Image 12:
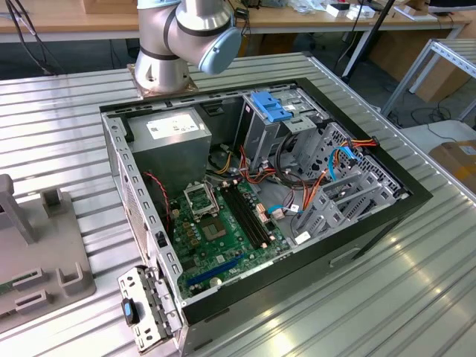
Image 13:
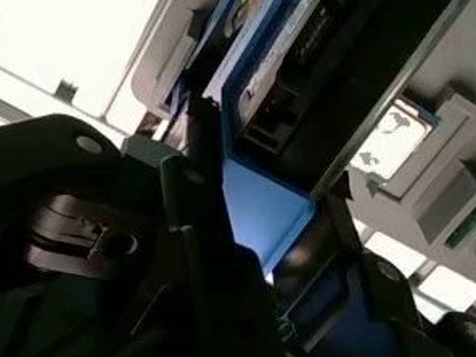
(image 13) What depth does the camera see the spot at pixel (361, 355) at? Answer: Approx. 0.104 m.
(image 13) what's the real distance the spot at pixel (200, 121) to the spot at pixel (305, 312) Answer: Approx. 0.048 m.
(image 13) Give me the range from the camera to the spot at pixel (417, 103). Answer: Approx. 0.281 m.
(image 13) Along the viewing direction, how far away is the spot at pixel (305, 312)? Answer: Approx. 0.127 m.
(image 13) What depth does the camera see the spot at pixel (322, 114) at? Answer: Approx. 0.130 m.
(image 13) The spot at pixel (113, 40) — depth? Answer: Approx. 0.276 m.
